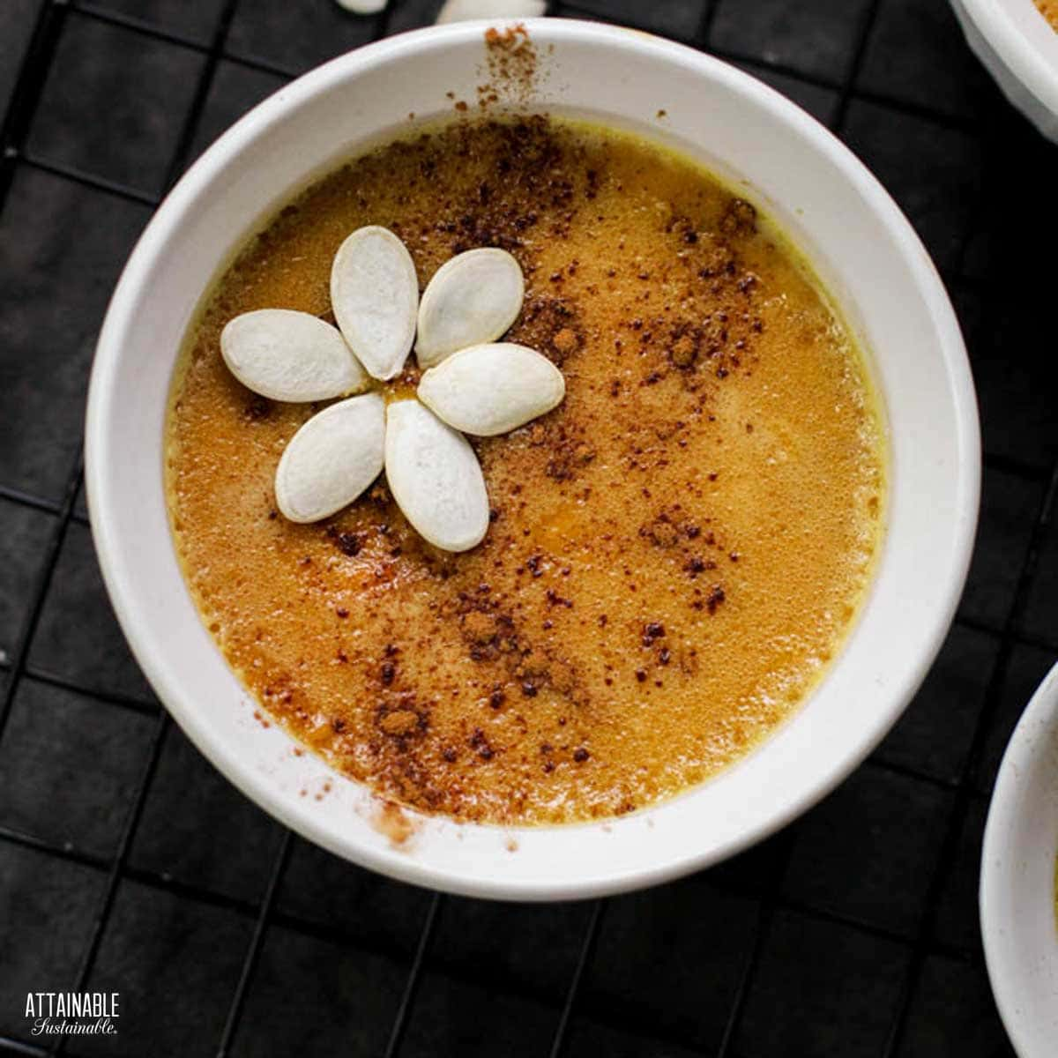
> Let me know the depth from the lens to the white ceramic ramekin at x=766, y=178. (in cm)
25.9 centimetres
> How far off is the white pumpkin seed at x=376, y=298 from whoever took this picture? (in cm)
25.5 centimetres
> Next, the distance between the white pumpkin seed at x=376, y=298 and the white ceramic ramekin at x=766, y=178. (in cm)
4.7 centimetres
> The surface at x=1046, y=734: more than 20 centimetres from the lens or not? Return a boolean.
true
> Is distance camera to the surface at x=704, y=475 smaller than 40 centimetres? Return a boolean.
true
